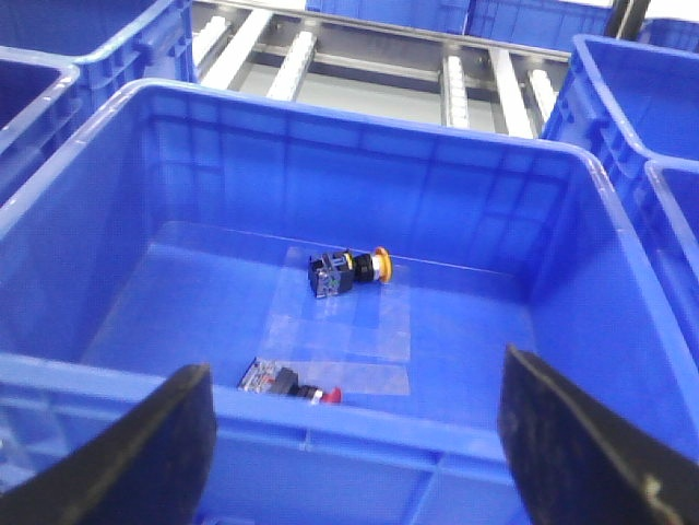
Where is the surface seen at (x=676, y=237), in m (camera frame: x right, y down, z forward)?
(0.251, -0.009, 0.413)

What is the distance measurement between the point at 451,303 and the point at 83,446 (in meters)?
0.495

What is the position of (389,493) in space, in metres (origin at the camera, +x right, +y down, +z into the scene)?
(0.024, 0.138, 0.306)

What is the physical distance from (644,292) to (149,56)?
21.52 inches

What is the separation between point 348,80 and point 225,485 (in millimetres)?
958

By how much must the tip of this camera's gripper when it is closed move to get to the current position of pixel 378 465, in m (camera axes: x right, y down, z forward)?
(0.014, 0.081, 0.168)

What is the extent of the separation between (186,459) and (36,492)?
3.2cm

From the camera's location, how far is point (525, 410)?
102mm

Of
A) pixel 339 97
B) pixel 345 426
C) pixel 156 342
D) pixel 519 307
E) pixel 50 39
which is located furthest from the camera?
pixel 339 97

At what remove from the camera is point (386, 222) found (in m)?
0.563

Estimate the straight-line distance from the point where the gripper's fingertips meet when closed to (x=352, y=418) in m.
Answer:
0.155

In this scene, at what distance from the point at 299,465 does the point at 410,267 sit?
0.319m

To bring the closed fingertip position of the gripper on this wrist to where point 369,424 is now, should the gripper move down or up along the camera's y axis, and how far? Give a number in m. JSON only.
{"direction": "down", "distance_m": 0.053}

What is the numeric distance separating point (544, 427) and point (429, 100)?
107.1cm

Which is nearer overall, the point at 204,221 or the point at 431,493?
the point at 431,493

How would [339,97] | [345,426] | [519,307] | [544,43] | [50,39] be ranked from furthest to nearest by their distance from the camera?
[544,43], [339,97], [50,39], [519,307], [345,426]

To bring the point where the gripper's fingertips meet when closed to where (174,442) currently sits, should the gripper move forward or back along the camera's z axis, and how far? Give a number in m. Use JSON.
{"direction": "back", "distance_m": 0.023}

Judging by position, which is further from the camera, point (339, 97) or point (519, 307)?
point (339, 97)

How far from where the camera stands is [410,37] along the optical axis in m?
1.092

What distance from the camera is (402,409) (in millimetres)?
463

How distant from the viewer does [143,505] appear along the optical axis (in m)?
0.082

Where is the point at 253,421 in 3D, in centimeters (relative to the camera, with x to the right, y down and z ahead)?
(-4.4, 8.2, 26.0)

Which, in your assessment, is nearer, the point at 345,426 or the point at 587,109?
the point at 345,426

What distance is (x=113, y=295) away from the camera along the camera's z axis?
1.615ft

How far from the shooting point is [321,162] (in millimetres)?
522

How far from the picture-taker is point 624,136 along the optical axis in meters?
0.534

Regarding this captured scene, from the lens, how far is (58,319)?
0.403m
